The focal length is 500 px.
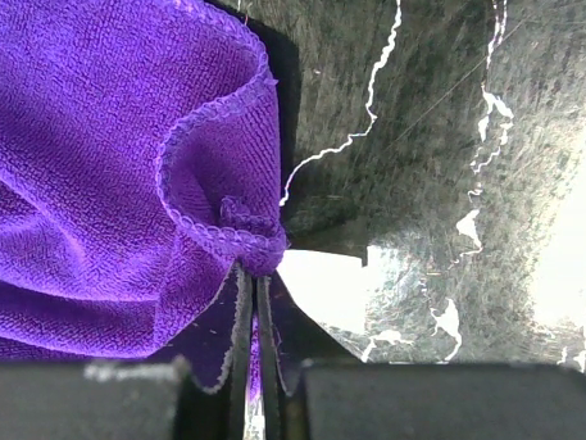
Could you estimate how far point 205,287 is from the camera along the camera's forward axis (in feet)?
0.50

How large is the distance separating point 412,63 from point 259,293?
0.234 feet

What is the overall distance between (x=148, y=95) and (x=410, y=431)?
0.429ft

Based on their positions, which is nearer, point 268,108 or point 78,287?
point 268,108

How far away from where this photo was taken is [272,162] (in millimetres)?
141

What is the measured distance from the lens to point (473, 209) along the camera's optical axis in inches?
5.80

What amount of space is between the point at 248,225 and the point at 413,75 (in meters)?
0.06

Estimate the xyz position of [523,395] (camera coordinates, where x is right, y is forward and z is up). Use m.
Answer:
(0.015, 0.034, -0.011)

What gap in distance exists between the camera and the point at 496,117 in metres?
0.14

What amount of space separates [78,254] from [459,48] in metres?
0.12

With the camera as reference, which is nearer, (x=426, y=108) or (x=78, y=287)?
(x=426, y=108)

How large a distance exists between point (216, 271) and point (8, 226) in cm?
6.8

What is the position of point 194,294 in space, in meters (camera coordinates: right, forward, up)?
(-0.030, 0.153, -0.023)

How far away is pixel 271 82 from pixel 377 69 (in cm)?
2.8

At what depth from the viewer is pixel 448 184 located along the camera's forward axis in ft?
0.48

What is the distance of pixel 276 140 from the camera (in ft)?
0.46

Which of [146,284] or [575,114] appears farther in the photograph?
[146,284]

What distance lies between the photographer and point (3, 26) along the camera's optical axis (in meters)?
0.14

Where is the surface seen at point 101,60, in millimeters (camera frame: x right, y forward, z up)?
(-55, 140, 46)

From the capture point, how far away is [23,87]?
0.14 meters

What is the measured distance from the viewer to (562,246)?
0.486 feet
